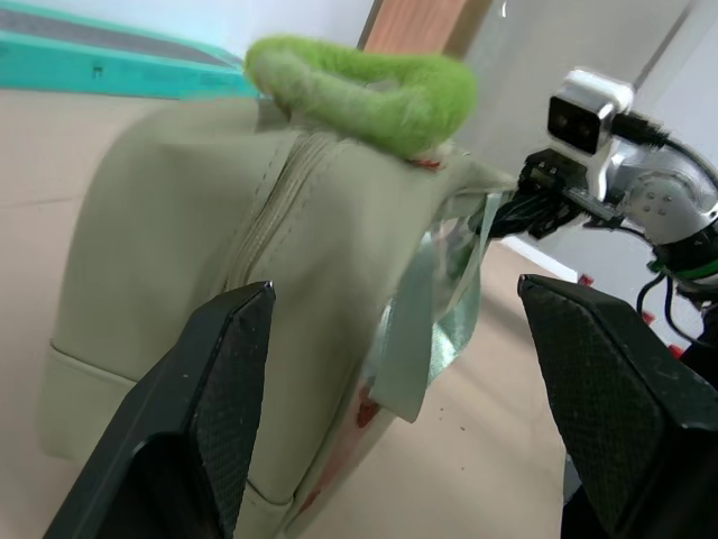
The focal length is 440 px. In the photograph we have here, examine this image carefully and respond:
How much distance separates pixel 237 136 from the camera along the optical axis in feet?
0.405

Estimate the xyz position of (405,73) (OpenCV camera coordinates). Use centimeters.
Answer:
(1.5, -6.4, 14.1)

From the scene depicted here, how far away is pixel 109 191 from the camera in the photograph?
0.393 feet

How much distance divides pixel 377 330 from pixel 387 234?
0.025 meters

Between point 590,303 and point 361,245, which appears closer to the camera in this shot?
point 590,303

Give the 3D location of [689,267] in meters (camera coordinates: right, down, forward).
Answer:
(0.273, -0.003, 0.363)

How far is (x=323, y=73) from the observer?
0.140 metres

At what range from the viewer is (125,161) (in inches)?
4.78

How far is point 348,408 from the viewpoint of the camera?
0.115 meters

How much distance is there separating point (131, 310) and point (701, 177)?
39.0cm

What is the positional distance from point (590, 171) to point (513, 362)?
16.9 centimetres

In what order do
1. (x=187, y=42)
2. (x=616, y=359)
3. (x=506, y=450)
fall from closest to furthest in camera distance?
(x=616, y=359) < (x=506, y=450) < (x=187, y=42)

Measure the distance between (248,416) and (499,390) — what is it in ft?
0.967

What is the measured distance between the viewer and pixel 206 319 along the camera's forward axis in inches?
3.00

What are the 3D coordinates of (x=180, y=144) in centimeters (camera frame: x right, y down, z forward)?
(-5.0, -3.5, 12.1)

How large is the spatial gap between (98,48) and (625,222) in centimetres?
59.4

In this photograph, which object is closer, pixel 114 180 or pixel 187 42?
pixel 114 180

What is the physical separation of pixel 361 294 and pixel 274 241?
0.086 ft

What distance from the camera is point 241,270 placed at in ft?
0.381

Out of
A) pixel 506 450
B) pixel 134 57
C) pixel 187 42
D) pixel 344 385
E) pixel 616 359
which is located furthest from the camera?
pixel 187 42

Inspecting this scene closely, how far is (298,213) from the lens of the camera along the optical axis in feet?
0.368

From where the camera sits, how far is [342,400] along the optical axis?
0.371ft

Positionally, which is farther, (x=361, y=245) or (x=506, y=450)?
(x=506, y=450)
